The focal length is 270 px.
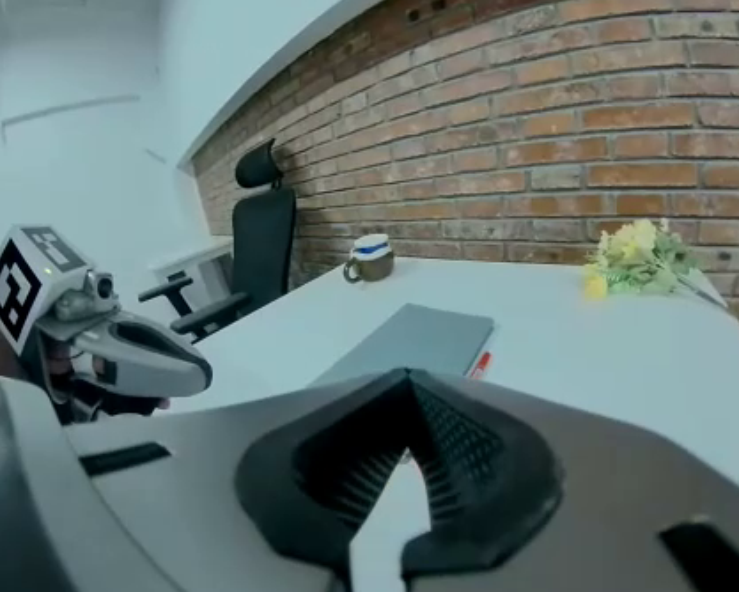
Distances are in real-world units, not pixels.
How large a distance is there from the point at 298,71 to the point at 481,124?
74.7 cm

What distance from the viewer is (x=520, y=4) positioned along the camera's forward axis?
0.291 meters

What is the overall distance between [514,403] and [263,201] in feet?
3.803

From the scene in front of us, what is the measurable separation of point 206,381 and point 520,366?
0.984 ft

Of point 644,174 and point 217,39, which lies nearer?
point 644,174

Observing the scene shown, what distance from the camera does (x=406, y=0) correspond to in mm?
428

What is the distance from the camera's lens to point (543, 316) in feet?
1.079

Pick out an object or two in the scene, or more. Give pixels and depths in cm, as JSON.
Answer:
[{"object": "notebook", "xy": [415, 341], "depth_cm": 35.0}]

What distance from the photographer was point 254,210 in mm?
1089

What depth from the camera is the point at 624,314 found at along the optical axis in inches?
10.49

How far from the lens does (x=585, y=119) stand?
1.128 ft

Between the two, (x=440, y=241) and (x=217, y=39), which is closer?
(x=440, y=241)

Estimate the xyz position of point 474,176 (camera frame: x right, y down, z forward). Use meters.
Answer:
(0.248, -0.284, 0.564)

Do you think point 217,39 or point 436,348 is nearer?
point 436,348

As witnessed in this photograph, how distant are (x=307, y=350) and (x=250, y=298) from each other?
46.6cm

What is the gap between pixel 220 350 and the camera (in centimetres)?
46.5

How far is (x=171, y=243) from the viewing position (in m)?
2.096

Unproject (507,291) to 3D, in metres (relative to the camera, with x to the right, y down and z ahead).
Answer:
(0.229, -0.001, 0.412)
